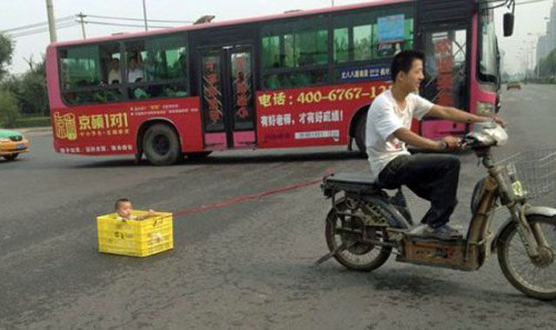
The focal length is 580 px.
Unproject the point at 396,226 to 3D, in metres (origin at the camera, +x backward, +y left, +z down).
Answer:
(-4.49, -0.92, 0.48)

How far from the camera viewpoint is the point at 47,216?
8.07 meters

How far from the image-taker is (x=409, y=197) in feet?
25.4

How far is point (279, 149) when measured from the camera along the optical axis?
51.0 ft

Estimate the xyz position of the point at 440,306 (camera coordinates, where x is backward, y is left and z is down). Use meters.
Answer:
(-3.96, -1.12, 0.98)

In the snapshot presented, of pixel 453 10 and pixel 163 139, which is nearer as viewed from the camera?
pixel 453 10

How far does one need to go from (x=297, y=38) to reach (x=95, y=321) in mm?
9082

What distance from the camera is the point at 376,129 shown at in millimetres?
4340

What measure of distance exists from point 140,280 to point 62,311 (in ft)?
2.61

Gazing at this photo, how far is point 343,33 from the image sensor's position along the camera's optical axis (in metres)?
11.8

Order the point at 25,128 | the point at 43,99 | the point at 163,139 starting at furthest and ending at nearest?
1. the point at 43,99
2. the point at 25,128
3. the point at 163,139

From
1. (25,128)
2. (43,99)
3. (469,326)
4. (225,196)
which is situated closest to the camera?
(469,326)

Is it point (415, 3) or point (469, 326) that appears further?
point (415, 3)

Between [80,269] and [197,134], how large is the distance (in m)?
7.89

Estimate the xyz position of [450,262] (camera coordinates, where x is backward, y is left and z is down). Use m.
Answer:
(-4.20, -1.26, 0.71)

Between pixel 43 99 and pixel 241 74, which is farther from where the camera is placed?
pixel 43 99

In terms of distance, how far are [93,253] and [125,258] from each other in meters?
0.49

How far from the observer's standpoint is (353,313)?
3.93 m

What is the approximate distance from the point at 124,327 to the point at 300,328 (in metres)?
1.20

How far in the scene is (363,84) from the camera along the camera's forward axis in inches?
460

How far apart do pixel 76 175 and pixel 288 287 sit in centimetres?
938

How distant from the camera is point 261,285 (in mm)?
4652

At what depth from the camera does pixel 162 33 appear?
1321 cm
